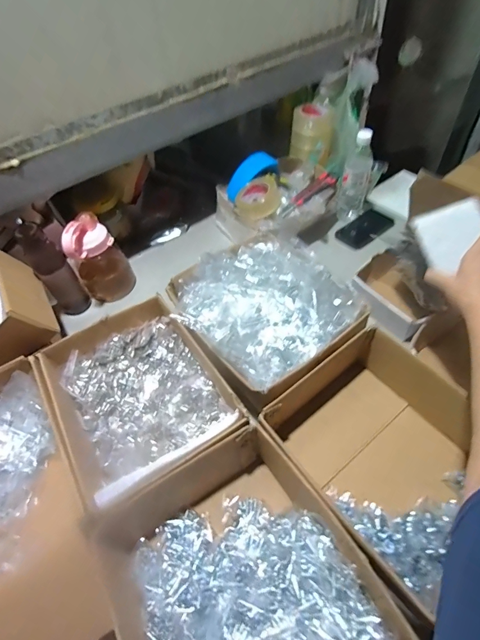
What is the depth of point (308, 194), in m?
0.890
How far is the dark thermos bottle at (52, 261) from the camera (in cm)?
75.5
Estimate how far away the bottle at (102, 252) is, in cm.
79.2
